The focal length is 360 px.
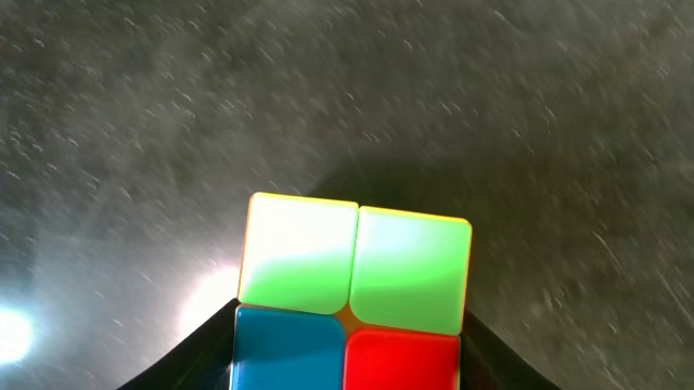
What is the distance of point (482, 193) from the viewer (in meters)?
0.127

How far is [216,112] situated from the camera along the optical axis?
5.32 inches

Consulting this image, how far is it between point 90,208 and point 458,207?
0.138 metres

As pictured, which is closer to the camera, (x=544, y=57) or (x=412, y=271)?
(x=412, y=271)

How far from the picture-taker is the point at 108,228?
13.4 cm

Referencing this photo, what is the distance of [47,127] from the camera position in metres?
0.139

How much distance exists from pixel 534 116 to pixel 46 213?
18.7 cm

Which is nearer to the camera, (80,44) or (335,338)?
(335,338)

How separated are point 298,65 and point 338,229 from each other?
8.0 centimetres

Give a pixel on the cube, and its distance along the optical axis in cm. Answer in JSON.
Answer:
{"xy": [354, 283], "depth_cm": 8.0}

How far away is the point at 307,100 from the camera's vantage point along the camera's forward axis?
0.133 meters

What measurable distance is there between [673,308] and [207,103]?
0.180 metres

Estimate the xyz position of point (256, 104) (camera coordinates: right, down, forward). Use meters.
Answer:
(-0.034, -0.036, 0.134)

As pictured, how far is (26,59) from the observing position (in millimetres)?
142

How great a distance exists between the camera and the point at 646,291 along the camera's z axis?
12.0 centimetres

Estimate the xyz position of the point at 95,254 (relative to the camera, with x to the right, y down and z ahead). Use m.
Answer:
(-0.095, 0.021, 0.134)

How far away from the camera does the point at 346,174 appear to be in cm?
13.0

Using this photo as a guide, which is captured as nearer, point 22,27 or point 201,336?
point 201,336
